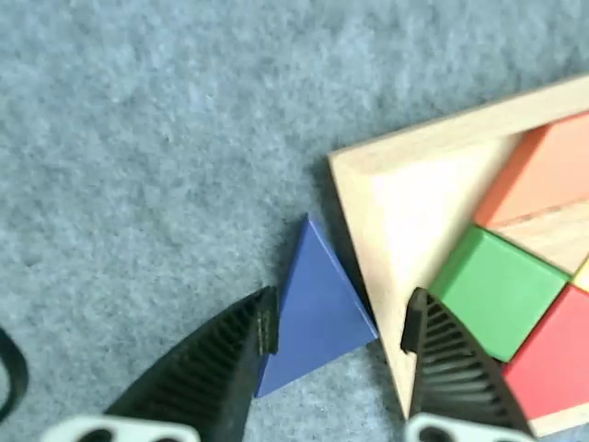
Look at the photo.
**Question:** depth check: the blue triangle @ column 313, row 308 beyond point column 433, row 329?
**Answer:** Yep.

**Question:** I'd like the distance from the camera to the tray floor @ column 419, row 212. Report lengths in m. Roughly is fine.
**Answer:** About 0.13 meters.

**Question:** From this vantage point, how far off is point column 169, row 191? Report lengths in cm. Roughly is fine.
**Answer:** About 13 centimeters.

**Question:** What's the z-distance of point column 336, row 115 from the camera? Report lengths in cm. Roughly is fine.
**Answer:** About 12 centimeters.

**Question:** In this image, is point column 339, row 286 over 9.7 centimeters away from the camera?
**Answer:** Yep.

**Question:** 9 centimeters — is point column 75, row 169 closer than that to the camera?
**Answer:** Nope.

